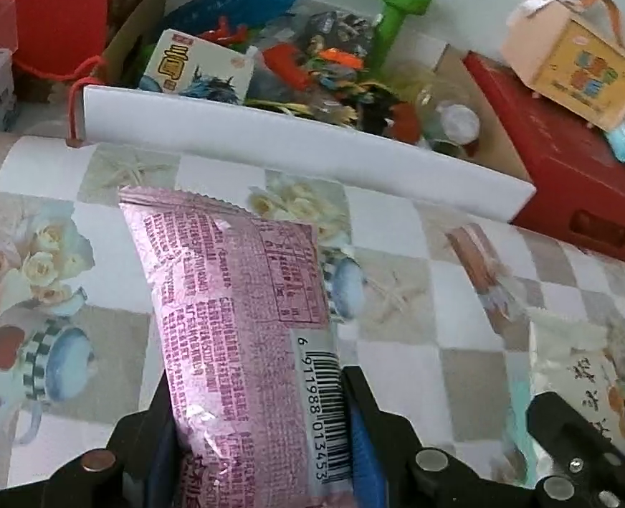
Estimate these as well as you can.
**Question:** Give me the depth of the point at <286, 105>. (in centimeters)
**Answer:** 44.4 centimetres.

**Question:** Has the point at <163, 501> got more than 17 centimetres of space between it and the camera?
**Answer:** No.

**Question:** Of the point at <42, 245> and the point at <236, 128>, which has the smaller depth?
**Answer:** The point at <42, 245>.

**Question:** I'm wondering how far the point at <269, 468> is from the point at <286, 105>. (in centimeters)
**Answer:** 41.1 centimetres.

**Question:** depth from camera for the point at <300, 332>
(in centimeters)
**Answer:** 10.2 centimetres.

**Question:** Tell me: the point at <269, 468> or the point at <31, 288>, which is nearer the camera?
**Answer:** The point at <269, 468>.

